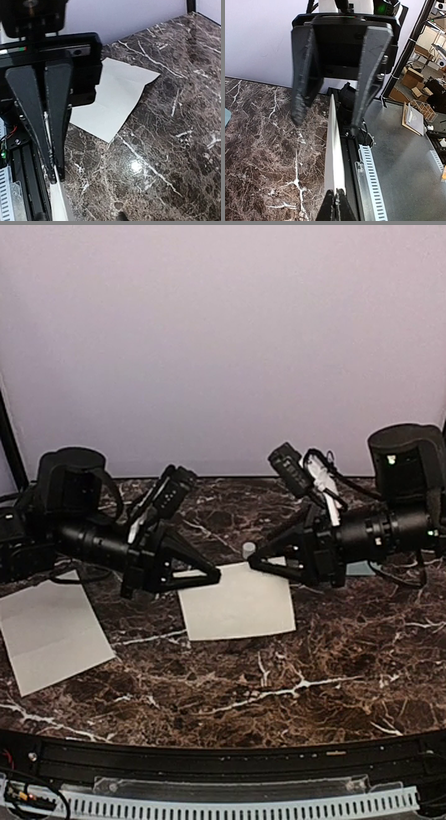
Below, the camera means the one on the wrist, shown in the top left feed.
point x=208, y=117 camera distance: 46.1cm.
farther of point x=5, y=7 and point x=158, y=116: Point x=158, y=116.
point x=158, y=142-point x=214, y=29 closer to camera: Point x=158, y=142.
point x=106, y=52 depth value: 69.0cm.
sensor-to-point x=76, y=206 distance: 39.2cm.
